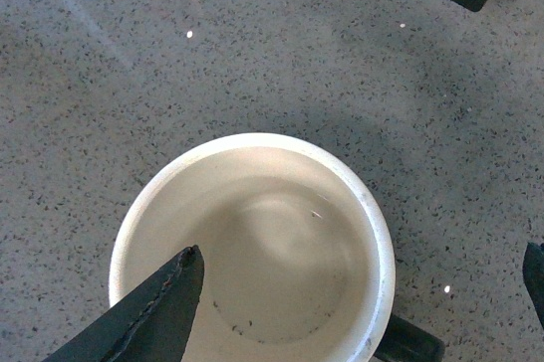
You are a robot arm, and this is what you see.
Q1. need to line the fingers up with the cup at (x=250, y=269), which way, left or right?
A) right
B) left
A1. B)

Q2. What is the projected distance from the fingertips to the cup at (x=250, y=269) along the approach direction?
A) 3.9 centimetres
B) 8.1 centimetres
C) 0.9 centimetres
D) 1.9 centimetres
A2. B)

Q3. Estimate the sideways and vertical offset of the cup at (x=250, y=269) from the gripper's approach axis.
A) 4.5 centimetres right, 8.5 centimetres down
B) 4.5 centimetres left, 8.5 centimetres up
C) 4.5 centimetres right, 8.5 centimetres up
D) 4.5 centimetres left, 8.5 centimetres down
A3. D)

